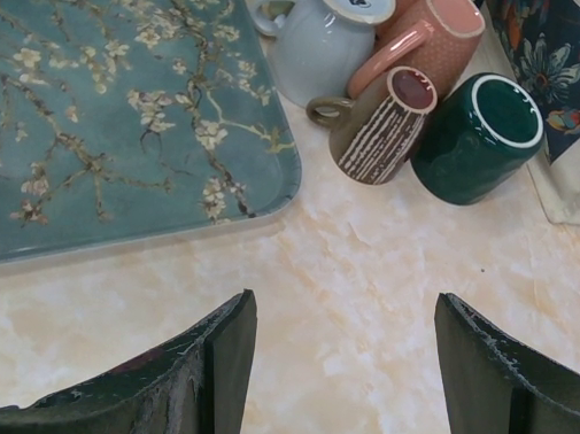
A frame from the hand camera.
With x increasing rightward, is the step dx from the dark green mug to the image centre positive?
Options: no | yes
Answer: no
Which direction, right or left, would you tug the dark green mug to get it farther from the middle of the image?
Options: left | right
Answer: right
